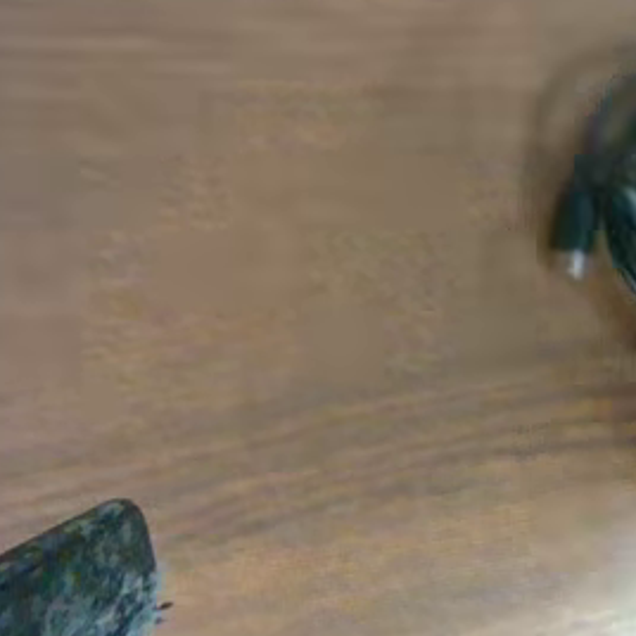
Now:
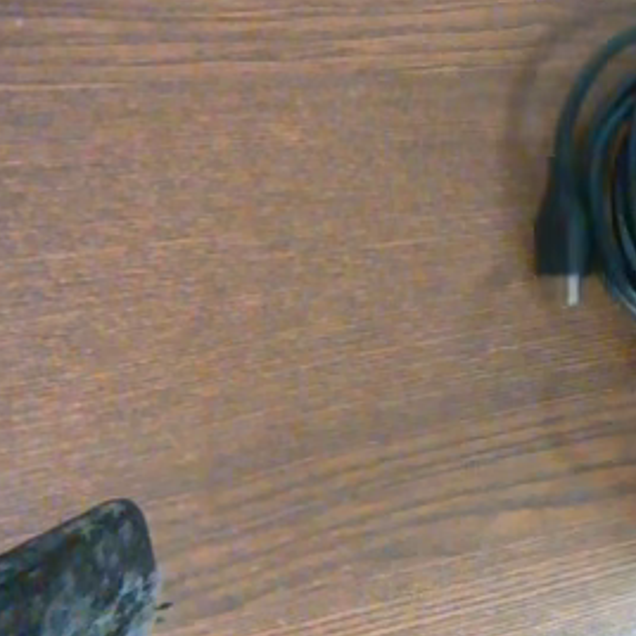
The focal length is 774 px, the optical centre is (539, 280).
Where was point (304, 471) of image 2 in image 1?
[324, 417]
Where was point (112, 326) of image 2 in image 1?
[165, 291]
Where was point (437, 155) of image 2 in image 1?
[437, 156]
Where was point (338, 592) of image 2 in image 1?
[351, 521]
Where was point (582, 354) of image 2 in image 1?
[560, 326]
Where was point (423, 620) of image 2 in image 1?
[424, 548]
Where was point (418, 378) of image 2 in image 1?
[421, 342]
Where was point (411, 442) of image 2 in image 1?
[414, 396]
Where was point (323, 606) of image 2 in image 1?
[339, 533]
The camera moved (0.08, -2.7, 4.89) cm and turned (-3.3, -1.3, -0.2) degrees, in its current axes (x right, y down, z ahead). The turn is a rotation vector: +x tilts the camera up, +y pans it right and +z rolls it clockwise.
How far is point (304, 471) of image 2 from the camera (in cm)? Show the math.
In image 1: (324, 417)
Lens distortion: small
Without the rotation = (324, 417) rotated by (3.3, 1.3, 0.2) degrees = (344, 370)
Disparity in y = 370 - 471 = -101 px
Pixels from centre = 370 - 280 = 90 px
Depth = (focal length × move down - pixels from centre × move ahead) / disparity = (774 × (-2.7) - 90 × 4.89) / (-101) = (-2089.8 - 440.1) / (-101) = -2529.9 / (-101) = 25.0 cm
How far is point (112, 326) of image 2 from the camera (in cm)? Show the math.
In image 1: (165, 291)
Lens distortion: small
Without the rotation = (165, 291) rotated by (3.3, 1.3, 0.2) degrees = (186, 245)
Disparity in y = 245 - 326 = -81 px
Pixels from centre = 245 - 280 = -35 px
Depth = (focal length × move down - pixels from centre × move ahead) / disparity = (774 × (-2.7) - (-35) × 4.89) / (-81) = (-2089.8 - (-171.15)) / (-81) = -1918.65 / (-81) = 23.7 cm
